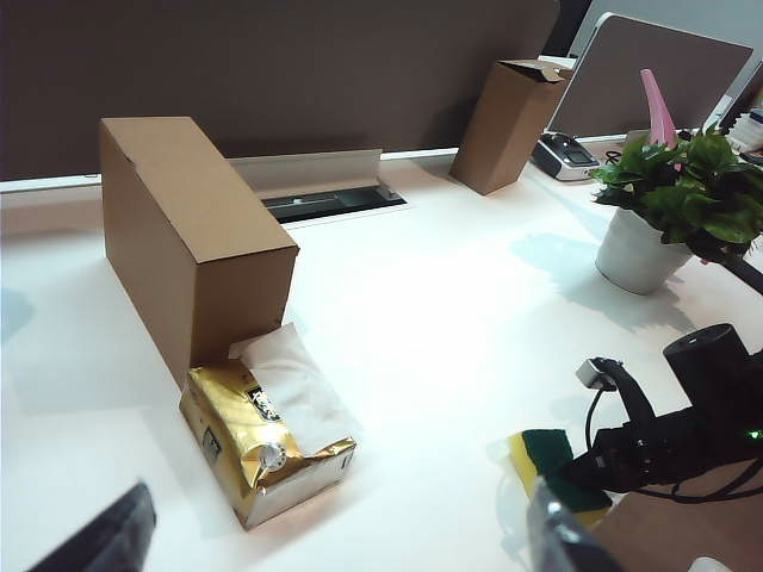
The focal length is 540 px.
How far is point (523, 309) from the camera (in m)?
0.832
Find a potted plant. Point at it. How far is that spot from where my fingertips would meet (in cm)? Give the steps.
Where the fingertips would meet: pixel (338, 504), depth ≈ 9.5 cm
Potted plant: pixel (667, 209), depth ≈ 84.7 cm
Ahead = object depth - fingertip depth = 84.7 - 9.5 = 75.2 cm
Right of the fingertips ≈ 43.8 cm
Down from the fingertips ≈ -16.0 cm
Distance = √(ahead² + right² + down²) = √(75.2² + 43.8² + (-16.0)²) = 88.5 cm
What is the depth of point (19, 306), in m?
0.545
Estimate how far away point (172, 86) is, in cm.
70.1
